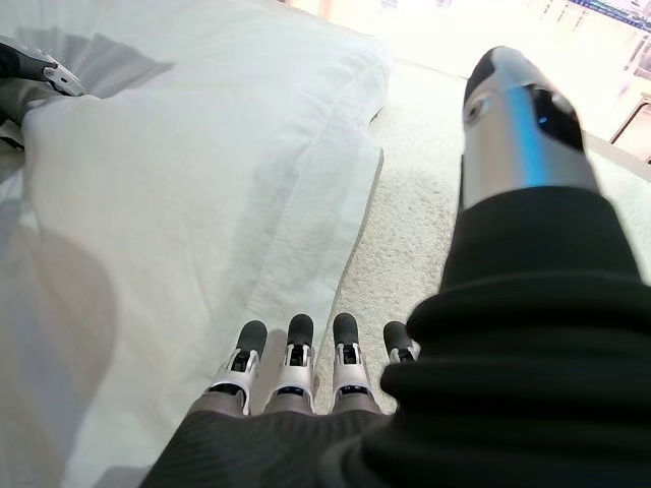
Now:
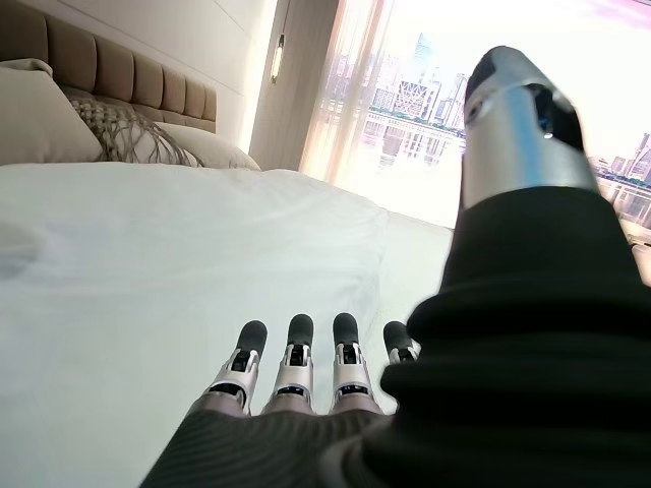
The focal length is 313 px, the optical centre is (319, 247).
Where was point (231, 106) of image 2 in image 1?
out of view
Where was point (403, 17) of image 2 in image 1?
out of view
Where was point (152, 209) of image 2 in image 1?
out of view
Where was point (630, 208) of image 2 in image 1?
[649, 61]
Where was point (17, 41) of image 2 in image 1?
out of view
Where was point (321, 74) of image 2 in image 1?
out of view
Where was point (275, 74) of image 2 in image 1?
out of view
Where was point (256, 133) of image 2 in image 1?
out of view
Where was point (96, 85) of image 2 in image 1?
out of view
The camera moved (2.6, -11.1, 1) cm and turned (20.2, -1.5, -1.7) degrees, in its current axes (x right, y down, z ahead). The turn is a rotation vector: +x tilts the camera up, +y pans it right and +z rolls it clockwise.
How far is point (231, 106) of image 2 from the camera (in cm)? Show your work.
Match in image 1: out of view, so can't triangulate
Depth ≈ 222.4 cm
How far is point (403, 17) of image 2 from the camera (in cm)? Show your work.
Match in image 1: out of view, so can't triangulate
Depth ≈ 220.4 cm
